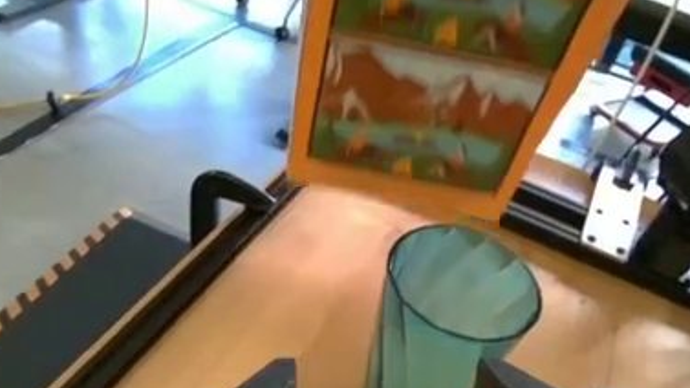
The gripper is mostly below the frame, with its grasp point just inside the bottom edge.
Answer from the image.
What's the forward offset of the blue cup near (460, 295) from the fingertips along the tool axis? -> About 26.2cm along the axis.
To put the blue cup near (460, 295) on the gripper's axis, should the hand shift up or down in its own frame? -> Shift down.
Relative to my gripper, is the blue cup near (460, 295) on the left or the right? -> From what I can see, right.
